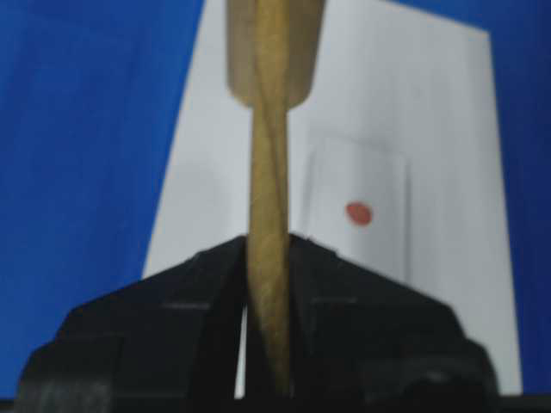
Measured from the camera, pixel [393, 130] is 37.1 centimetres away.
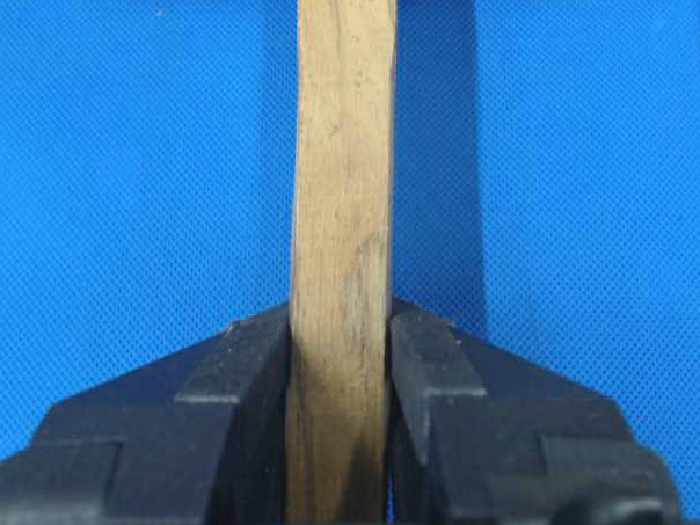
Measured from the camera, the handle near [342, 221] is 12.8 centimetres away.
